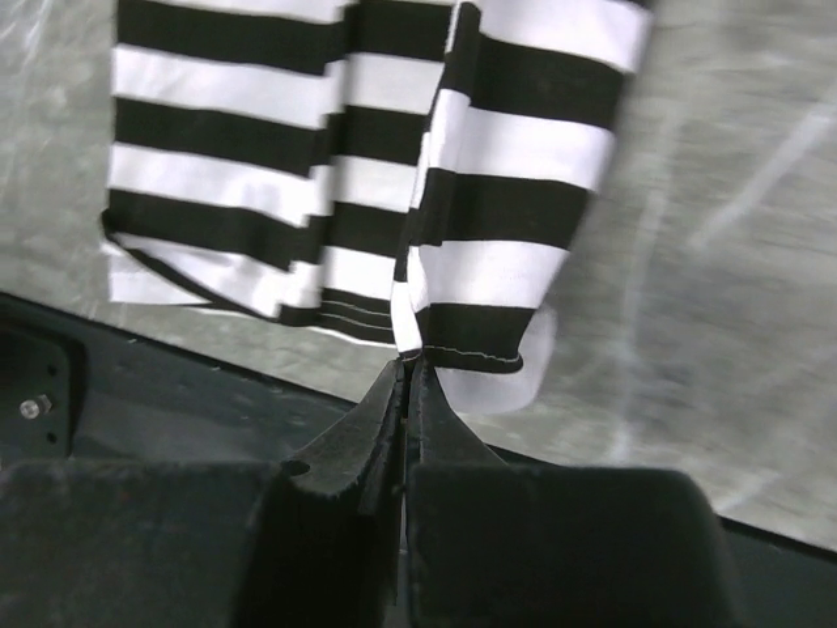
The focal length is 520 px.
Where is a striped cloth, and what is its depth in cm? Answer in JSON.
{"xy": [315, 151], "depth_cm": 20.6}
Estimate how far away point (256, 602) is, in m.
0.033
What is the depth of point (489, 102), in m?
0.186
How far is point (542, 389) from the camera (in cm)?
21.6
